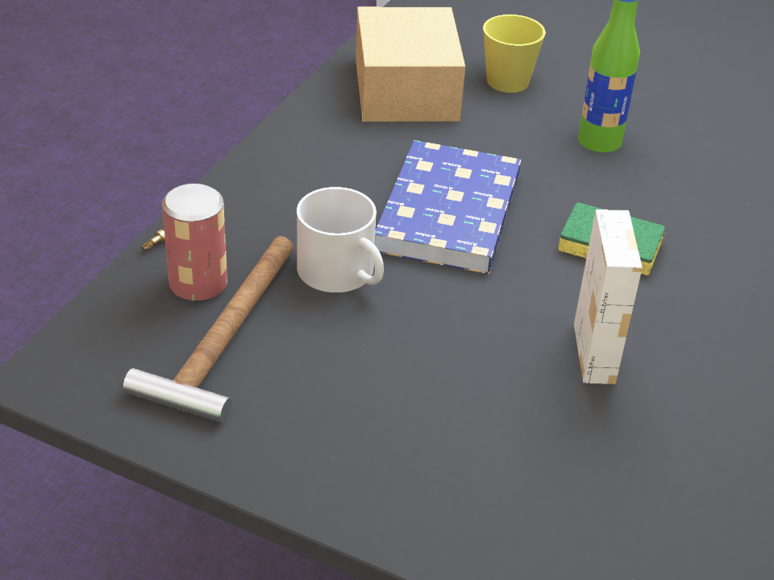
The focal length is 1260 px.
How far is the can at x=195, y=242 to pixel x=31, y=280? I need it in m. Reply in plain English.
In the real scene, the can at x=195, y=242 and pixel x=31, y=280 are separated by 1.20 m, point to point.
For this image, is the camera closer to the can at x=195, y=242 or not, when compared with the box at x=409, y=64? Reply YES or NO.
YES
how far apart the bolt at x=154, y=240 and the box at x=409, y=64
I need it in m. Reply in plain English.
The real-world distance between the bolt at x=154, y=240 and the box at x=409, y=64 is approximately 0.43 m.
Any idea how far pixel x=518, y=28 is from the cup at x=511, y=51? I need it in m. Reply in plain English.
In the real scene, pixel x=518, y=28 and the cup at x=511, y=51 are separated by 0.08 m, point to point.
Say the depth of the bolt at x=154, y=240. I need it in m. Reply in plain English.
The bolt at x=154, y=240 lies at roughly 1.49 m from the camera.
